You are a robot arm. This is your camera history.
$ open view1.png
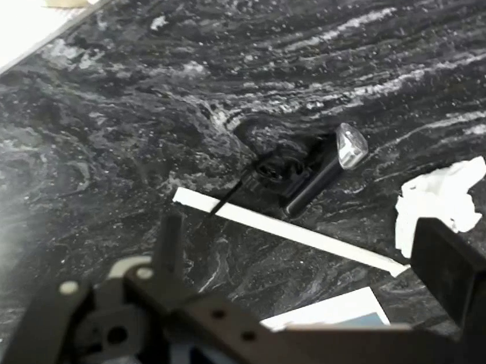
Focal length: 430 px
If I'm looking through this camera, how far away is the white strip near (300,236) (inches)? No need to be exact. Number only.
17
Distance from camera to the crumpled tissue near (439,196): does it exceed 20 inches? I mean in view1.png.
no
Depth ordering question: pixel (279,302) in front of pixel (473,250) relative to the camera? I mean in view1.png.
no
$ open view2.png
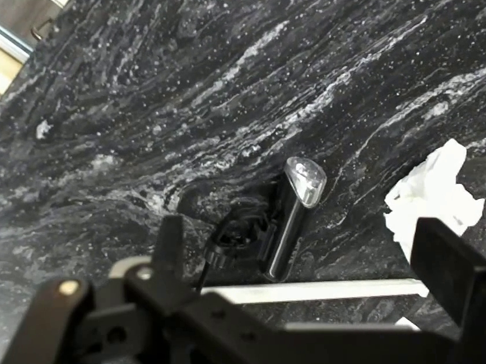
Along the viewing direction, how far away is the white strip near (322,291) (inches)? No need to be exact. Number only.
15
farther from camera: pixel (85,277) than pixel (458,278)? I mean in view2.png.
yes
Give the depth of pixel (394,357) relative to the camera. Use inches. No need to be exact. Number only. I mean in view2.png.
4
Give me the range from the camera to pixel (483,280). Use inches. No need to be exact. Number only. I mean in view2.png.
5
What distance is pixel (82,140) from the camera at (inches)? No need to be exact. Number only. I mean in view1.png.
14
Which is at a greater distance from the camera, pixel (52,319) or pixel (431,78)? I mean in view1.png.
pixel (431,78)
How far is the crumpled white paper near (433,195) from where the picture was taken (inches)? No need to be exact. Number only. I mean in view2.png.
13
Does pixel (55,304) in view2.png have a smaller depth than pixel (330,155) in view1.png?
yes
